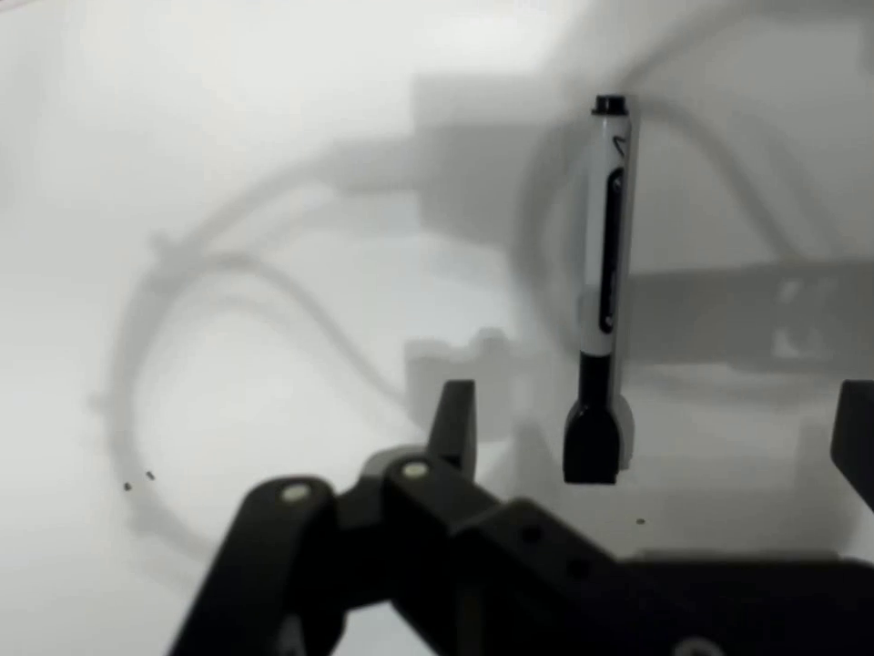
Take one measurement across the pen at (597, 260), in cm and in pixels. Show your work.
Real span: about 12.2 cm
Endpoints: (591, 483), (602, 96)
Span in the image = sqrt((602 - 591)^2 + (483 - 96)^2) = 387 px
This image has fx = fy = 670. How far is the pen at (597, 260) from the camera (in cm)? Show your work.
Distance = focal length * real span / span in the image = 670 * 12.2 / 387 = 21.1 cm
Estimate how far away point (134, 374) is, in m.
0.215
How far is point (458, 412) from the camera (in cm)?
13.9
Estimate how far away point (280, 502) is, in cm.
10.4
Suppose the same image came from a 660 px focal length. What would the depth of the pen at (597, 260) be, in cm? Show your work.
Distance = focal length * real span / span in the image = 660 * 12.2 / 387 = 20.8 cm
